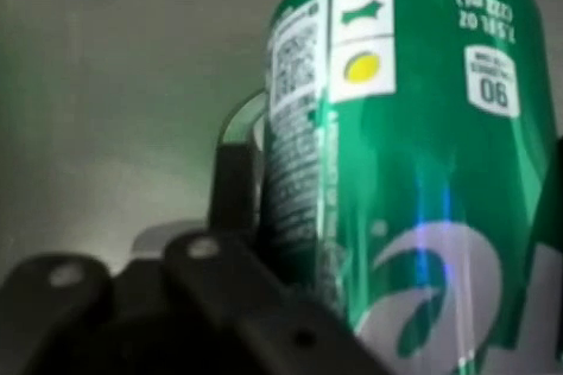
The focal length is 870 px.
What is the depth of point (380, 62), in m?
0.148
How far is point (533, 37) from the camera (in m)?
0.161
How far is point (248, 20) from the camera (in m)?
0.415
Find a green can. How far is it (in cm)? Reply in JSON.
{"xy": [412, 214], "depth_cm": 13.5}
